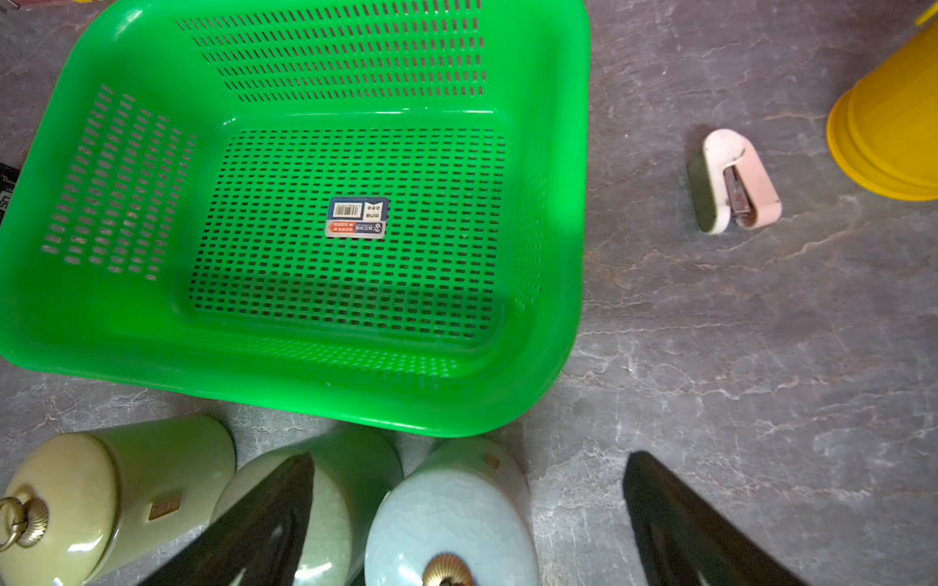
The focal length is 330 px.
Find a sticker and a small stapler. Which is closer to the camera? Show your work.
Sticker: pixel (358, 216), depth ≈ 28.7 cm
Small stapler: pixel (733, 179), depth ≈ 22.7 cm
Depths: 22.7 < 28.7
Answer: small stapler
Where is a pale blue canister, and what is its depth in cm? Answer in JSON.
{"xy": [452, 512], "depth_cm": 15.0}
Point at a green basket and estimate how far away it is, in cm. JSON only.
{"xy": [304, 365], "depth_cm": 19.4}
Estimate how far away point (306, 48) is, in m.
0.263
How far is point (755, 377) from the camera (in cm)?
21.8
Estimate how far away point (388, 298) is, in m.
0.270
